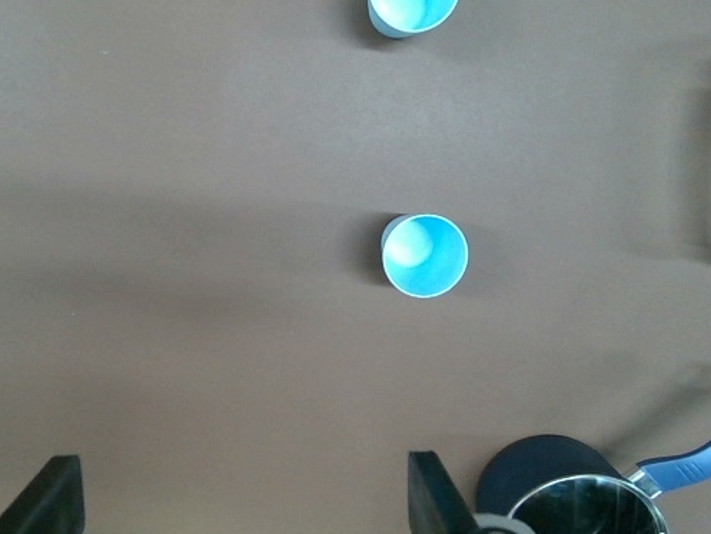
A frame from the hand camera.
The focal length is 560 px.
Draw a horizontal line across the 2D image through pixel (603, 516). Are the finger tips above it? yes
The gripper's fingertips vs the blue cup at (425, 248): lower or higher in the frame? lower
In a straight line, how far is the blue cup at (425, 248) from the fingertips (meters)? 0.435 meters
